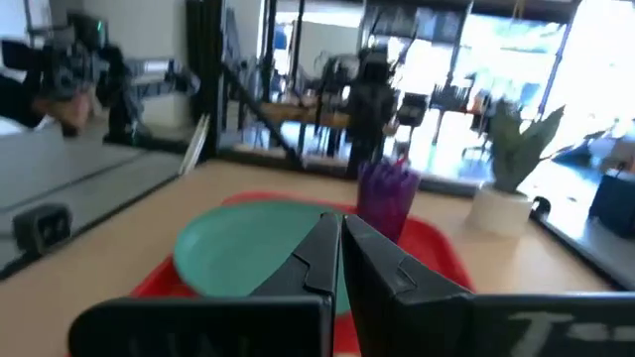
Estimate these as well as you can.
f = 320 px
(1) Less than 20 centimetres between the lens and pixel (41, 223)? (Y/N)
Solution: N.
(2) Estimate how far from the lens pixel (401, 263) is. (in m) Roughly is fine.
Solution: 0.07
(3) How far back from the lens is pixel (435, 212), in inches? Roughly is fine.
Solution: 27
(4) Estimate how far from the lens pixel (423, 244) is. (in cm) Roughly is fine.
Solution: 52
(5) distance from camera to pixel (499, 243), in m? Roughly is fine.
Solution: 0.58
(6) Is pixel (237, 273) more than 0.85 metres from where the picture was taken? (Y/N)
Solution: N.
